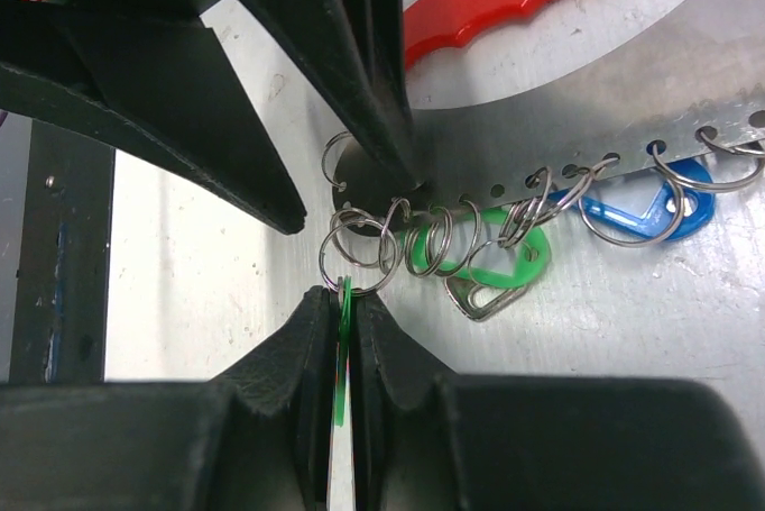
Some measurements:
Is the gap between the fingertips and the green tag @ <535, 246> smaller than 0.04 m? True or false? False.
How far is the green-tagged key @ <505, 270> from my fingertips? 5.0 cm.
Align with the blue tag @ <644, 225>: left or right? Right.
